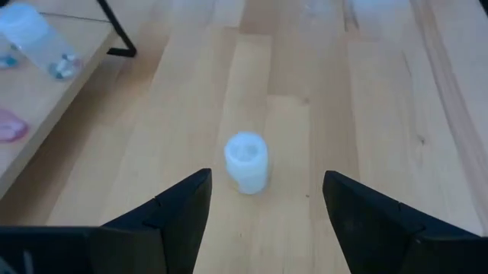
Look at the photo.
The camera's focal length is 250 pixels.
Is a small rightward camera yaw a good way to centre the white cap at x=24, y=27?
no

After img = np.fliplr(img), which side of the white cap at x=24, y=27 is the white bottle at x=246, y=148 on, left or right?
left

